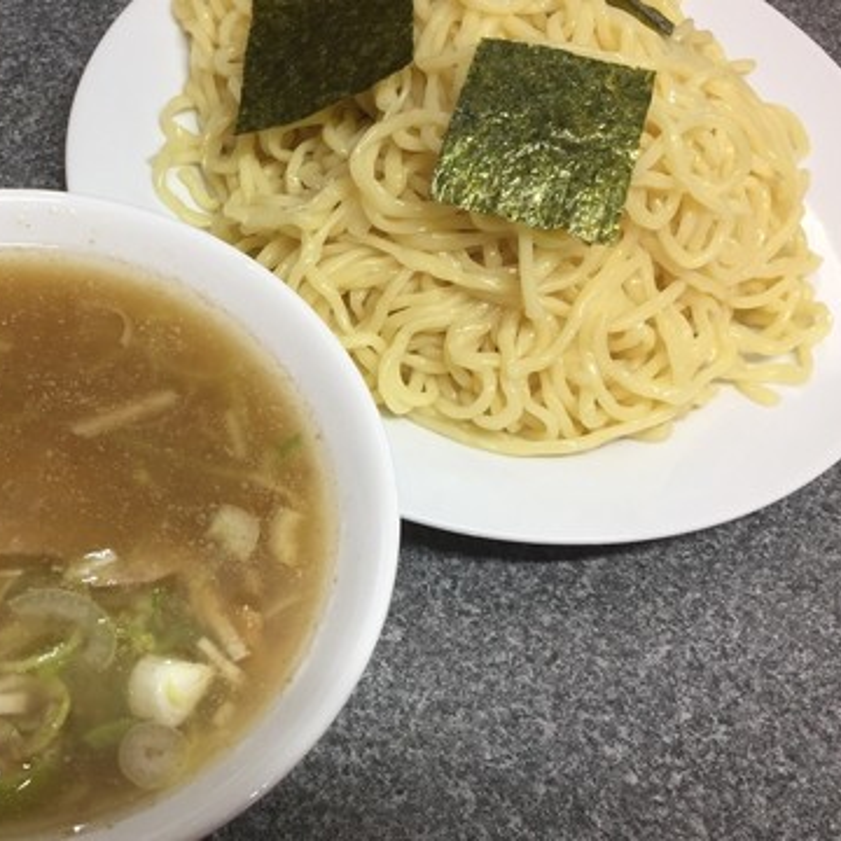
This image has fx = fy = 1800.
What's the depth to the spot at (x=484, y=713)?
a. 0.250 m
b. 0.498 m
b.
From where this photo was taken, how far away is the seaweed square at (x=545, y=138)?
a. 0.515 m
b. 0.276 m
c. 0.960 m
a.
How far from the camera would you say the spot at (x=510, y=564) is?
a. 0.125 m
b. 0.256 m
c. 0.524 m
d. 0.061 m
c.
Please give distance of the seaweed square at (x=545, y=138) from the spot at (x=503, y=421).
a. 0.229 m
b. 0.083 m
c. 0.138 m
d. 0.050 m
b.
